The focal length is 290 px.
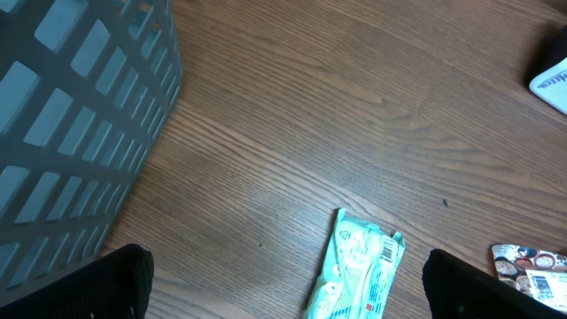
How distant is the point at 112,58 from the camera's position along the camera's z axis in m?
0.15

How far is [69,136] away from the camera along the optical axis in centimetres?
14.5

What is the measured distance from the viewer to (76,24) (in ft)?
0.39

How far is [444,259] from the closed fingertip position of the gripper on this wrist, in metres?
0.05

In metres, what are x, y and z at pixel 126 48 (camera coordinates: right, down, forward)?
(-0.090, -0.064, 0.162)

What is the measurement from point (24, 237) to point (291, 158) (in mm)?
234

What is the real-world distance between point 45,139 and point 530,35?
1.806 ft

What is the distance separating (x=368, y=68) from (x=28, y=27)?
0.33 m

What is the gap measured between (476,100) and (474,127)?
37 millimetres

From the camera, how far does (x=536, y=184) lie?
35.6cm

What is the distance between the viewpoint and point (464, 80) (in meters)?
0.37

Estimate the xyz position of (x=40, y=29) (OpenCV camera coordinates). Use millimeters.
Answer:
(-89, -48, 104)

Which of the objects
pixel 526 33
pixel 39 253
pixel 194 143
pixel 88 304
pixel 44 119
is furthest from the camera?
pixel 526 33

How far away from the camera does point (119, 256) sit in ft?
0.27

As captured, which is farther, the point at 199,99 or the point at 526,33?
the point at 526,33

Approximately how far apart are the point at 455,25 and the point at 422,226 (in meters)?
0.28

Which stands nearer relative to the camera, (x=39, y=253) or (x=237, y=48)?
(x=39, y=253)

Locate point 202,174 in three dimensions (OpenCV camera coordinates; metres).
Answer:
(-0.090, 0.015, 0.313)

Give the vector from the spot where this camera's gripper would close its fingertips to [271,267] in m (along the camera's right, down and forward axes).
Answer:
(-0.013, 0.079, 0.208)

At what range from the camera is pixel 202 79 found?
333 millimetres

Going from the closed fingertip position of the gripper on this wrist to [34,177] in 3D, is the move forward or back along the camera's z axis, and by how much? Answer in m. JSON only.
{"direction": "forward", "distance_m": 0.038}

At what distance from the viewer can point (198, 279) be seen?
0.29 m

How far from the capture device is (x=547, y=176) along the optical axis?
0.36 m

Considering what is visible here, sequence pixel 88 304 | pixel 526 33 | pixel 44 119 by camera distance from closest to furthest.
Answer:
pixel 88 304, pixel 44 119, pixel 526 33

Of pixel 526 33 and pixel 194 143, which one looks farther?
pixel 526 33

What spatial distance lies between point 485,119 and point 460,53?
0.306ft

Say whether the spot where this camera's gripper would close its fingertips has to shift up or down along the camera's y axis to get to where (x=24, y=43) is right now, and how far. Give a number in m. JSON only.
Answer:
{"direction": "up", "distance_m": 0.075}
